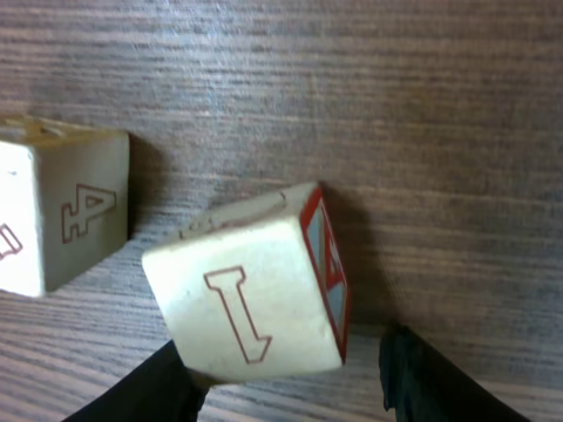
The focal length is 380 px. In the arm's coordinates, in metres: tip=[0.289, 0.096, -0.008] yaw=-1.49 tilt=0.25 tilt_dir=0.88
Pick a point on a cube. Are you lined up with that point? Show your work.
Cube: pixel (26, 174)
Where the gripper would land: (302, 332)
Error right in the image ~ -0.044 m
Error up in the image ~ 0.047 m
Image right, in the arm's axes = (cos(yaw), sin(yaw)) = (cos(-1.49), sin(-1.49)) = (0.081, -0.997)
Image up, in the arm's axes = (-sin(yaw), cos(yaw)) = (0.997, 0.081)
Move = error right * image right + error up * image up = -0.044 * (0.081, -0.997) + 0.047 * (0.997, 0.081) = (0.043, 0.048) m
Target = tip + move = (0.289, 0.096) + (0.043, 0.048) = (0.332, 0.144) m
Distance to move = sqrt(0.043**2 + 0.048**2) = 0.064 m
Lined up (within 0.02 m)? 0.064 >= 0.02, so no
